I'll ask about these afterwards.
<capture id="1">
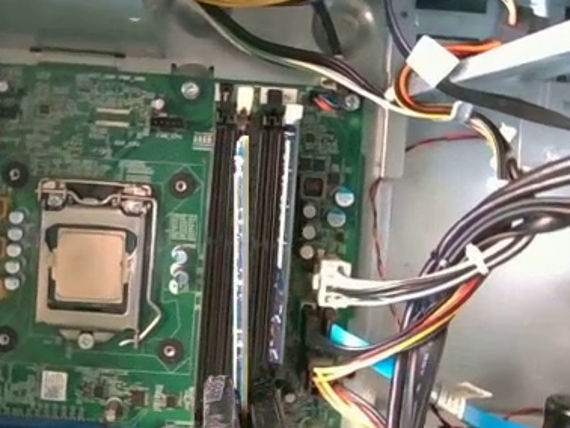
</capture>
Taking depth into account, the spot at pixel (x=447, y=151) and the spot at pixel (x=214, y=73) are 118 millimeters apart.
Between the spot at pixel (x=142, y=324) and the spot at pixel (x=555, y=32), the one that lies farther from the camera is the spot at pixel (x=142, y=324).
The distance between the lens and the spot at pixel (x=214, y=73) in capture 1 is 274 millimeters.
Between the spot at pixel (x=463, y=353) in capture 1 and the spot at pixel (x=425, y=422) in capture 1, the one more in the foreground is the spot at pixel (x=425, y=422) in capture 1.
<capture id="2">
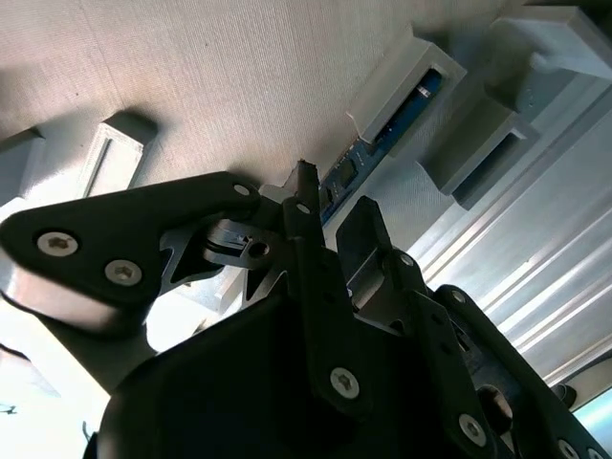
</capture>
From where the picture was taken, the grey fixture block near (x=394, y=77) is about 124 millimeters away.
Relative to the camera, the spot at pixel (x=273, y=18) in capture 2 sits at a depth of 128 millimeters.
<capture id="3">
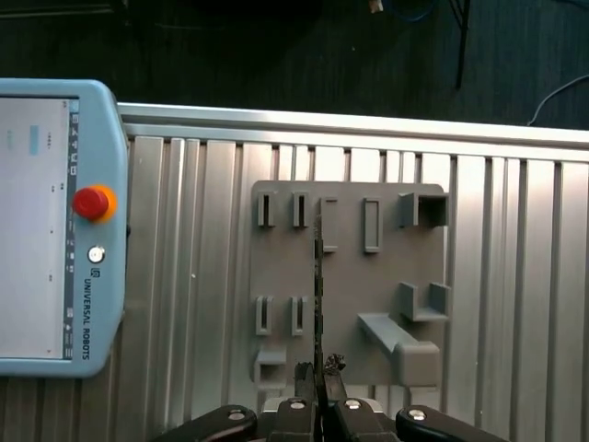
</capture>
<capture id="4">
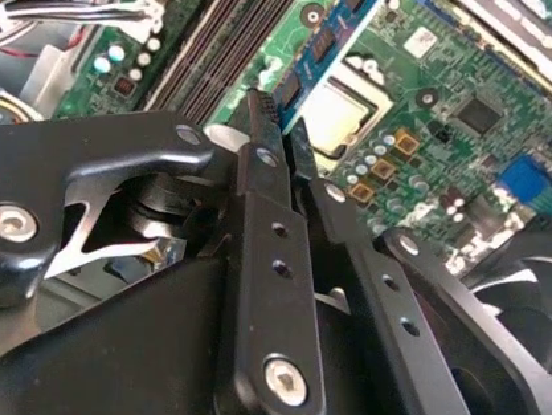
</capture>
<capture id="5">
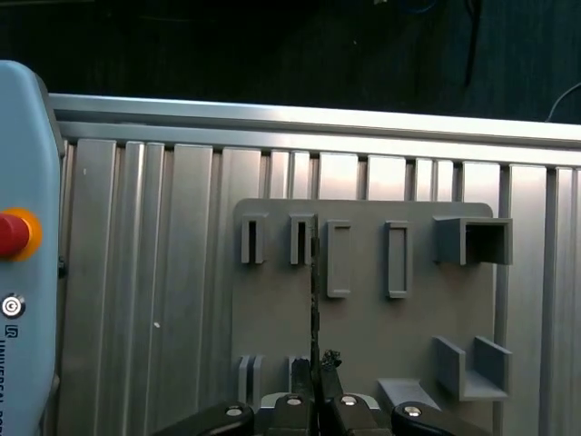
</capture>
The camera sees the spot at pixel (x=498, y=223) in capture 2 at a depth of 176 millimeters.
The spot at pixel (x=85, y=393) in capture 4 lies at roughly 62 millimeters from the camera.
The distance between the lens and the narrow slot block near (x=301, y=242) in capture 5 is 270 millimeters.
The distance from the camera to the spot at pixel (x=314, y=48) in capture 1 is 281 millimeters.
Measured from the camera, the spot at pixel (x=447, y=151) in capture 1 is 298 millimeters away.
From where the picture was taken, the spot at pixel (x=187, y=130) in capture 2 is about 149 millimeters away.
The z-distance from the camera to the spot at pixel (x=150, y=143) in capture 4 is 107 millimeters.
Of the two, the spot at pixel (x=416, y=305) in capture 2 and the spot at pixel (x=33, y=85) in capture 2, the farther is the spot at pixel (x=33, y=85) in capture 2.
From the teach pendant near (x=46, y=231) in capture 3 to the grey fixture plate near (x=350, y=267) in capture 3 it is 309 millimeters.
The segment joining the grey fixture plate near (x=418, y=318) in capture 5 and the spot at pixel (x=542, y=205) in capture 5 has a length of 140 millimeters.
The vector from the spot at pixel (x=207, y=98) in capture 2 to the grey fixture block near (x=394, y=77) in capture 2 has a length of 68 millimeters.
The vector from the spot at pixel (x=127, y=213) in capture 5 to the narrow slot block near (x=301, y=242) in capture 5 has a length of 142 millimeters.
